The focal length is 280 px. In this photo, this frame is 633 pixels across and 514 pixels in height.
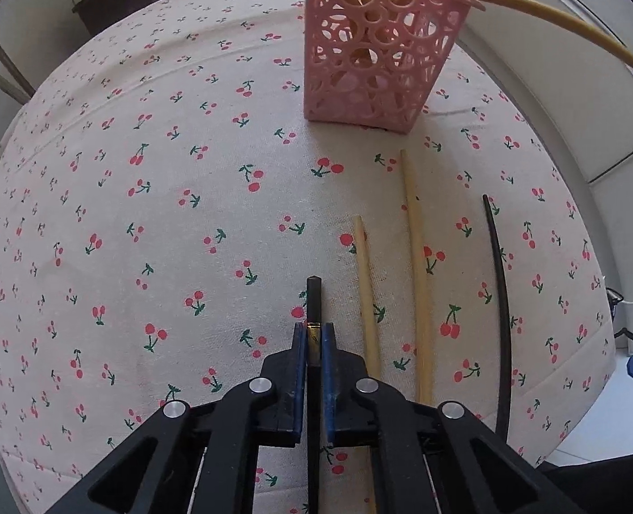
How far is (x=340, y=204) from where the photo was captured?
141 millimetres

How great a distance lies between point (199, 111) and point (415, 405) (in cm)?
20.0

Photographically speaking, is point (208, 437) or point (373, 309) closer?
point (208, 437)

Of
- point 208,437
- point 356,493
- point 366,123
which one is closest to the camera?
point 208,437

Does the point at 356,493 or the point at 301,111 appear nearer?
the point at 356,493

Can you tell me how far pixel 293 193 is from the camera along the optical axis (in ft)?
0.47

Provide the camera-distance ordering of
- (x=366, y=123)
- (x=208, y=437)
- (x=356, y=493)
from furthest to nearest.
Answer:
(x=366, y=123) → (x=356, y=493) → (x=208, y=437)

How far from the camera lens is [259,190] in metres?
0.14

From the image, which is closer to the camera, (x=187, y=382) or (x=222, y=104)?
(x=187, y=382)

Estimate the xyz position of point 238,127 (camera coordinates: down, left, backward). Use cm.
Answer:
(-8.1, 4.8, -15.3)

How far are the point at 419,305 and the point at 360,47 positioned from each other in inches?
4.98

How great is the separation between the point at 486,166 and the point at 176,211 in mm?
196

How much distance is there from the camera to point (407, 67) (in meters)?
0.10

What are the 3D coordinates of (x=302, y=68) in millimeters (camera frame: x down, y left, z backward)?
(-140, 10, -170)

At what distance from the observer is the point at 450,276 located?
0.13 metres

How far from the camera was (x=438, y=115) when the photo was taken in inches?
6.39

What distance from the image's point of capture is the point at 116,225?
0.442 feet

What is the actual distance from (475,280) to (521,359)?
0.06m

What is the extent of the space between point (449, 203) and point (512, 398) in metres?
0.12

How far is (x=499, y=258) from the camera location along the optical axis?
13.5cm

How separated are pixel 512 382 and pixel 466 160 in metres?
0.14

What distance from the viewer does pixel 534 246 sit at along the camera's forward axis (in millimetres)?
140

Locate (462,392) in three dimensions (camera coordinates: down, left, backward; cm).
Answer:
(7.0, -7.7, -11.8)
